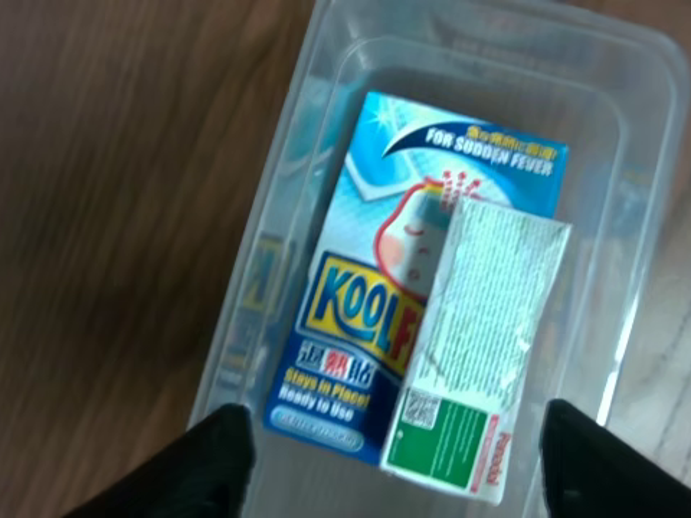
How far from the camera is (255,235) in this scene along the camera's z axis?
0.877 feet

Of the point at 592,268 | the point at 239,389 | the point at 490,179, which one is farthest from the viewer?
the point at 239,389

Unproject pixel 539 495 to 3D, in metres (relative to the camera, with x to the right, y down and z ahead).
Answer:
(0.103, 0.126, 0.238)

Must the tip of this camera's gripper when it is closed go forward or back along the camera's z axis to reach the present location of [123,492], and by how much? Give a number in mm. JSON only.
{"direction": "back", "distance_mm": 33}

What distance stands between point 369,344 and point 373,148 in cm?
9.6

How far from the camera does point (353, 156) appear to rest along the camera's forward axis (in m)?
0.232

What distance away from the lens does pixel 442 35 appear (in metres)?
0.260

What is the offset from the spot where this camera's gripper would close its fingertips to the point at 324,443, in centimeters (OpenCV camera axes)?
(-1.7, 5.5, 13.1)

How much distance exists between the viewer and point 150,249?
10.85 inches

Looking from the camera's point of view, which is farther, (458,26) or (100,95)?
(100,95)

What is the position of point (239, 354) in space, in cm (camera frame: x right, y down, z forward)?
(-5.8, 5.3, 26.4)

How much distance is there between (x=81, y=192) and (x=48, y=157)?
30 millimetres

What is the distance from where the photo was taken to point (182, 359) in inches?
10.60

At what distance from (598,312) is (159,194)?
0.253 metres

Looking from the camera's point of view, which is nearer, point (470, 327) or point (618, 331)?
point (470, 327)

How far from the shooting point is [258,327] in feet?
0.864

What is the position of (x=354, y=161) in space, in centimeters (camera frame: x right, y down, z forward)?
(0.5, -4.8, 23.2)

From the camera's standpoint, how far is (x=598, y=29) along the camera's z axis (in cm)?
24.8

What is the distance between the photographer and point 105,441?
0.272m

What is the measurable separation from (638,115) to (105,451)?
1.149 feet

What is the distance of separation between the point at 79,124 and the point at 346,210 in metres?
0.174

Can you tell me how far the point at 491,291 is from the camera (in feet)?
0.633

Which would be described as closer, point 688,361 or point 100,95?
point 688,361

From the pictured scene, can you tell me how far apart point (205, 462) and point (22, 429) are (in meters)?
0.268

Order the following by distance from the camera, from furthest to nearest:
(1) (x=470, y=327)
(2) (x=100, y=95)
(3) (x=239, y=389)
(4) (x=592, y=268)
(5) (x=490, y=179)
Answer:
(2) (x=100, y=95)
(3) (x=239, y=389)
(4) (x=592, y=268)
(5) (x=490, y=179)
(1) (x=470, y=327)

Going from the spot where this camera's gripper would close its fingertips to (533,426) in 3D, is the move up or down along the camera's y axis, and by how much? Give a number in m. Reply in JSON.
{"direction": "down", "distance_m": 0.056}

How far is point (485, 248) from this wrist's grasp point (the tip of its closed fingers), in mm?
121
